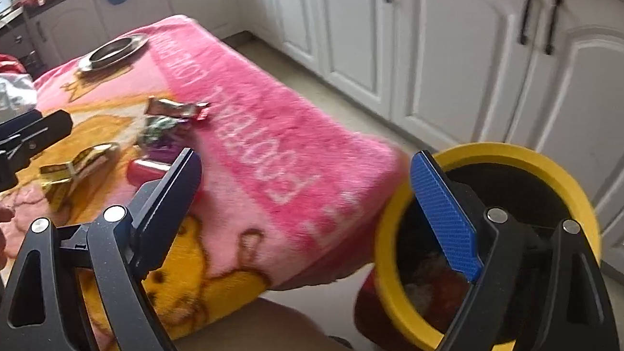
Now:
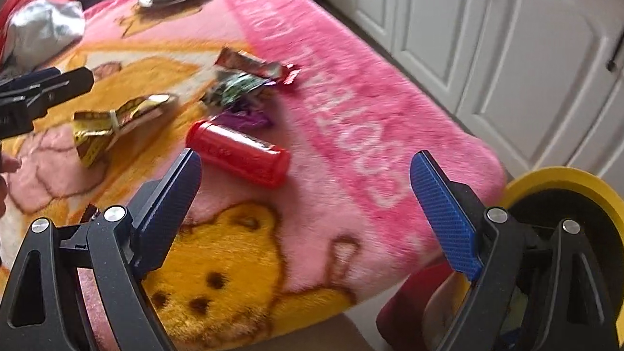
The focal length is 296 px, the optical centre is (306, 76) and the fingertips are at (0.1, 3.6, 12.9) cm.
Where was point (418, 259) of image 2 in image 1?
[315, 241]
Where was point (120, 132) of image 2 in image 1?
[77, 178]
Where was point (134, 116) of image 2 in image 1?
[86, 163]
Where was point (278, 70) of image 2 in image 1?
[193, 109]
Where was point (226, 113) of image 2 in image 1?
[152, 149]
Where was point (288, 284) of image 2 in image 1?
[210, 271]
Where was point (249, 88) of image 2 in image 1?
[167, 127]
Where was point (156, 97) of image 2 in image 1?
[101, 146]
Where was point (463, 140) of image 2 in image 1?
[351, 138]
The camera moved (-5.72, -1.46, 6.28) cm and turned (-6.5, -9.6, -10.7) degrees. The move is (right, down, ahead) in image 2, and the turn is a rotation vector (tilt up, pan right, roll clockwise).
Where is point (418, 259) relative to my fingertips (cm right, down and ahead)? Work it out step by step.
In image 1: (315, 241)
Lens distortion: too large to triangulate
Estimated depth: about 16.8 cm
Right of the camera: about 7.9 cm
Down from the camera: about 13.0 cm
Offset = (right, down, depth) - fingertips = (7.9, 13.0, 16.8) - (0.1, 3.6, 12.9) = (7.8, 9.4, 3.9) cm
If I closed now, would that point be between the fingertips? no
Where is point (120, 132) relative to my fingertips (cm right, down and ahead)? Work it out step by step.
In image 1: (77, 178)
Lens distortion: too large to triangulate
Estimated depth: about 25.4 cm
Right of the camera: about -19.0 cm
Down from the camera: about 5.8 cm
Offset = (right, down, depth) - fingertips = (-19.0, 5.8, 25.4) - (0.1, 3.6, 12.9) = (-19.1, 2.2, 12.5) cm
If I closed now, would that point be between the fingertips? no
